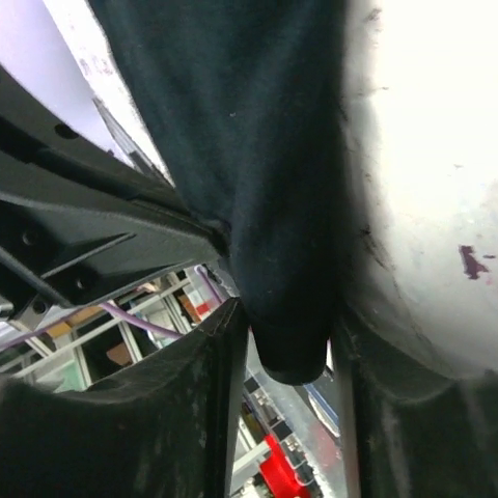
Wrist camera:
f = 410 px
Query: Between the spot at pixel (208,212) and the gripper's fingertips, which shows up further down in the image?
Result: The gripper's fingertips.
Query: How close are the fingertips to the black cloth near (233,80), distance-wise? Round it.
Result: 0.09 m.
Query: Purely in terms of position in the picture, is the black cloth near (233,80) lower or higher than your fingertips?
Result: Higher.
